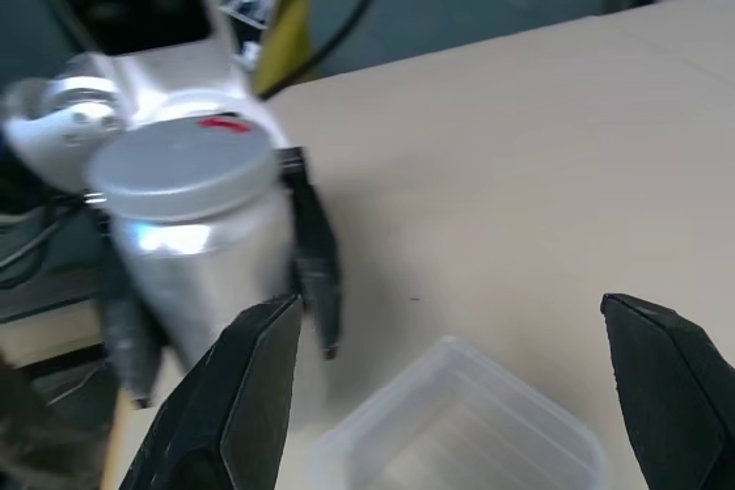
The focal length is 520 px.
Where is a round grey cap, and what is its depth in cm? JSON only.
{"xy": [178, 170], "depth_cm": 14.9}
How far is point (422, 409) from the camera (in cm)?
27.5
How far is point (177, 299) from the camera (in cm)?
16.7
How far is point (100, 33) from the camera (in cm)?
17.9
